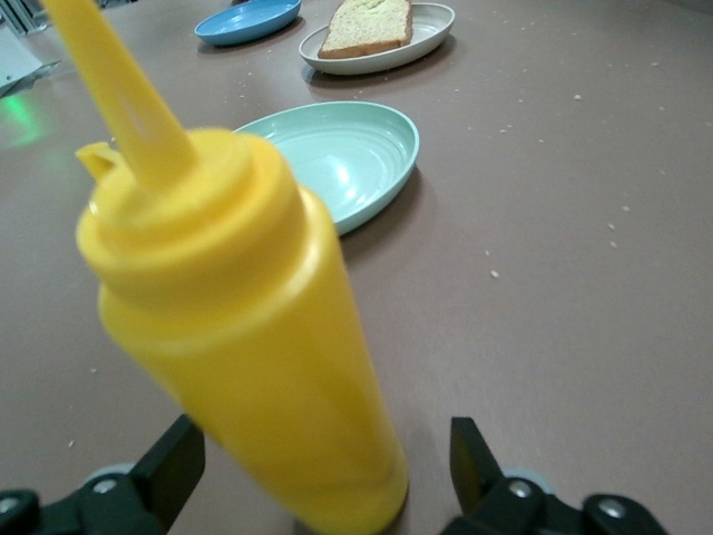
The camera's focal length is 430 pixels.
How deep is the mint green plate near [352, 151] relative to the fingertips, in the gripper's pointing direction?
22.0 cm

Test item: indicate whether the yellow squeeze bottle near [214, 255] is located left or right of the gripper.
left

